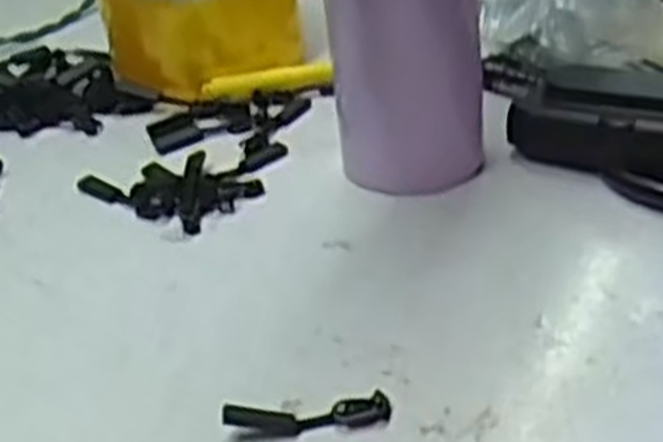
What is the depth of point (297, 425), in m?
0.346
